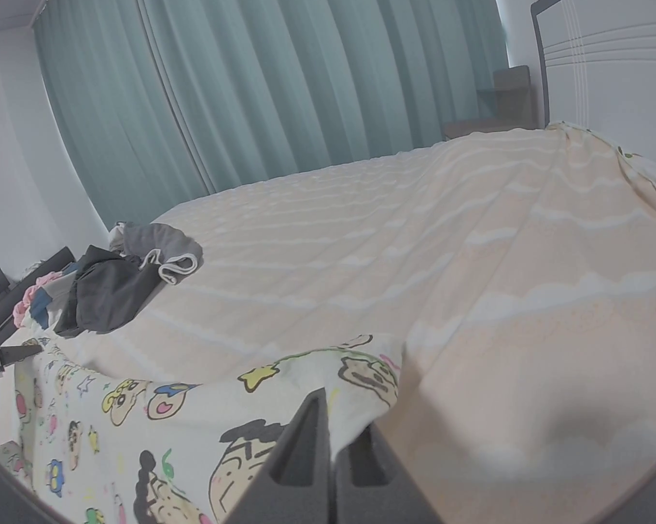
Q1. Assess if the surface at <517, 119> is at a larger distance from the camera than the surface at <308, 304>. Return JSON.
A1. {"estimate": true}

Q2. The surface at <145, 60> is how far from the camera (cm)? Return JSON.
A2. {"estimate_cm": 103.7}

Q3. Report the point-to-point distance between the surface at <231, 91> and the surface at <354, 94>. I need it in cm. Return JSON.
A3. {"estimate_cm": 65.3}

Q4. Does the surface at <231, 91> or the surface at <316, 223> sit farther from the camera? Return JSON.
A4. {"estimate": "surface at <231, 91>"}

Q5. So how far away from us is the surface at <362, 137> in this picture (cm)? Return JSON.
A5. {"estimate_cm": 114.1}

